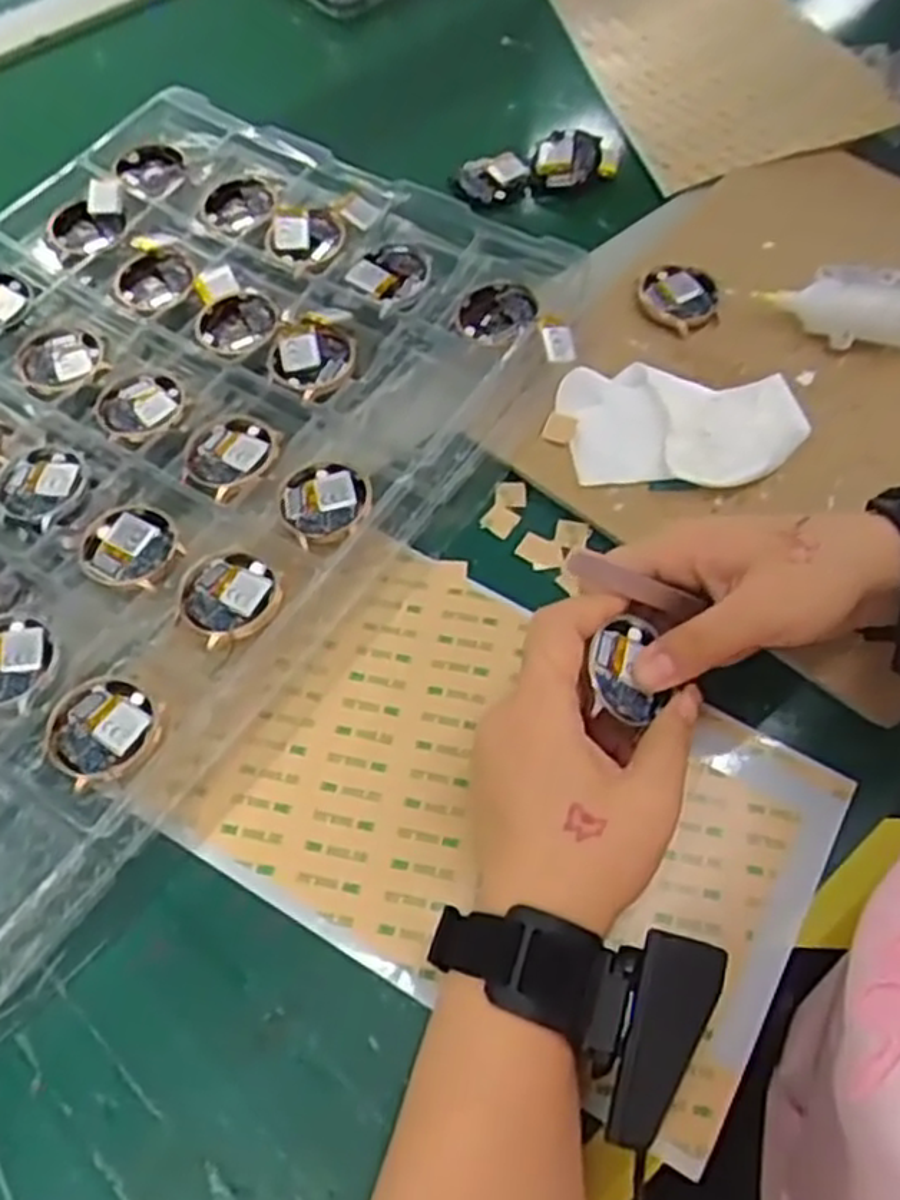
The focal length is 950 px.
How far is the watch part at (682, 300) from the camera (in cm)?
52.2
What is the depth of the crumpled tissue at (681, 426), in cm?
47.5
